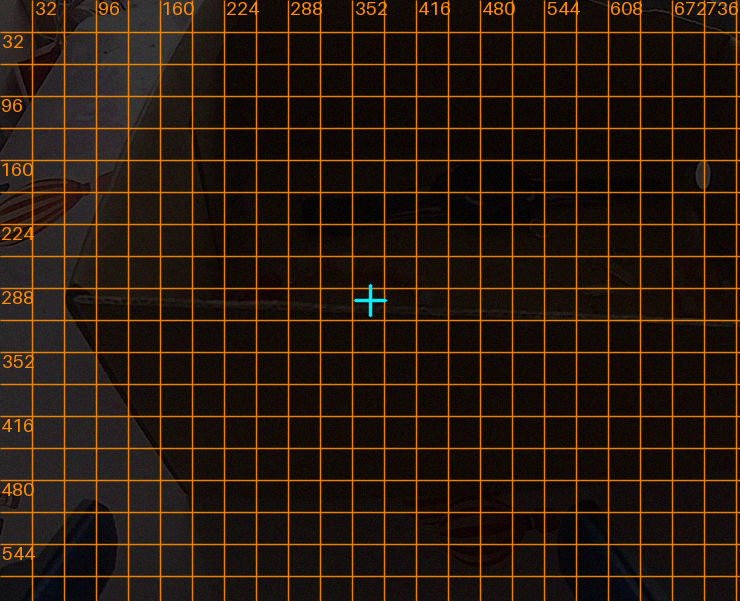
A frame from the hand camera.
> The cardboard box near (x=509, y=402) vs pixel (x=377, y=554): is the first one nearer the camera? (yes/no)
yes
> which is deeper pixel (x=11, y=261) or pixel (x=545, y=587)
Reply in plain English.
My answer is pixel (x=11, y=261).
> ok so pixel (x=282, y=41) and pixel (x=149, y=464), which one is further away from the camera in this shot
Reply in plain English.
I think pixel (x=282, y=41).
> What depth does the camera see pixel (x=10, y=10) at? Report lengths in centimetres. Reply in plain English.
I'd say 81.5 cm.
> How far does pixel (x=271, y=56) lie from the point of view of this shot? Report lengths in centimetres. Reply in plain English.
27.4 cm.
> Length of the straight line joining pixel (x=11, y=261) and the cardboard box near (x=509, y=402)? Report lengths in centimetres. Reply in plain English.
I get 24.4 cm.
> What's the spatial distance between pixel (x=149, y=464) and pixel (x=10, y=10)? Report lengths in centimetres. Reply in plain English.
Just about 111.2 cm.
